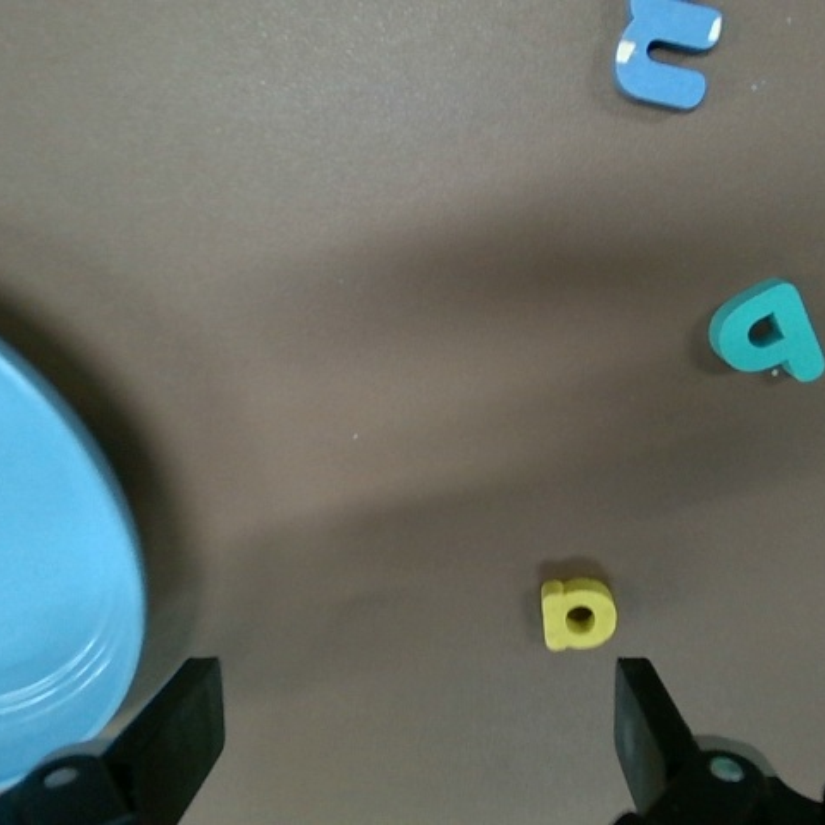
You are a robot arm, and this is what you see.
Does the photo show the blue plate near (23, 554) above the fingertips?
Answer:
Yes.
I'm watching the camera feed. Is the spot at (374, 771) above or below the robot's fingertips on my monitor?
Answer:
The spot at (374, 771) appears below the robot's fingertips in the photo.
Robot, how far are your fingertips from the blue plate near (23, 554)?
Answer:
14.5 cm from the fingertips.
